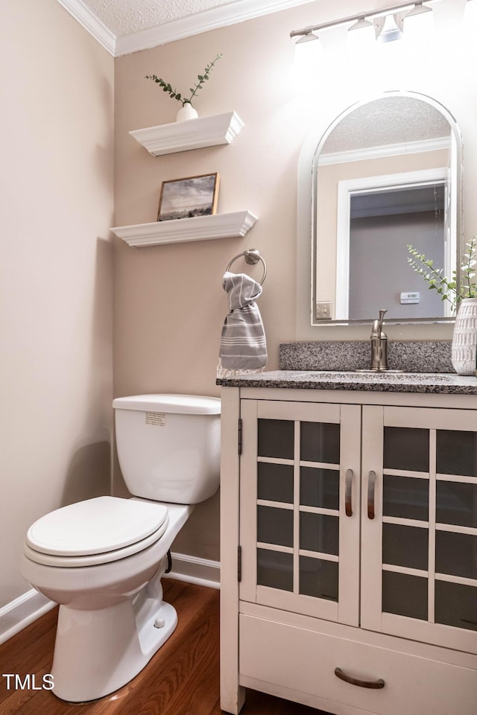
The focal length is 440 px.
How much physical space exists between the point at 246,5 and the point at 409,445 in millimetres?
1777

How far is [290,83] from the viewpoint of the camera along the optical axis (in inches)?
65.8

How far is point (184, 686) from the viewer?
1.27 meters

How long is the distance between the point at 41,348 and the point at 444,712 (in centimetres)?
159

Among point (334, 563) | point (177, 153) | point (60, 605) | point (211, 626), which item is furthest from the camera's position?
point (177, 153)

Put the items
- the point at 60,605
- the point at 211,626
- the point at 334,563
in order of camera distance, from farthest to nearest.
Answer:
the point at 211,626
the point at 60,605
the point at 334,563

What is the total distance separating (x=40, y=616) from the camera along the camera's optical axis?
1605 mm

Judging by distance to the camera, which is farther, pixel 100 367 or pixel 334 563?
pixel 100 367

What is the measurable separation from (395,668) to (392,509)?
14.7 inches

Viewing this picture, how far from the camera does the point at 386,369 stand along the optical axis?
4.79 feet

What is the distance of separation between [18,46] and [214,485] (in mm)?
1697

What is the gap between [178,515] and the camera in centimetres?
152

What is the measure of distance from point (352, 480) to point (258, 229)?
3.47ft

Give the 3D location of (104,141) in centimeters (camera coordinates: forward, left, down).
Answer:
(195, 60, -96)

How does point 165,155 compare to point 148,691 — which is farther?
point 165,155

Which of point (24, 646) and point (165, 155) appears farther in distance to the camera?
point (165, 155)

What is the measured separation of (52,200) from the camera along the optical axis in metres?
1.67

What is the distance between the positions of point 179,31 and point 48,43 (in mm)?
548

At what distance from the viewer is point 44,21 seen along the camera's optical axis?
63.9 inches

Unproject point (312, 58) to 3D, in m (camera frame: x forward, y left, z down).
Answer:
(1.58, -0.27, -1.08)

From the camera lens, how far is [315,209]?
5.31 ft

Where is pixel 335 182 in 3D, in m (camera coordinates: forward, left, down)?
(1.59, -0.35, -0.64)

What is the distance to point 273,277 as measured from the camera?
66.8 inches
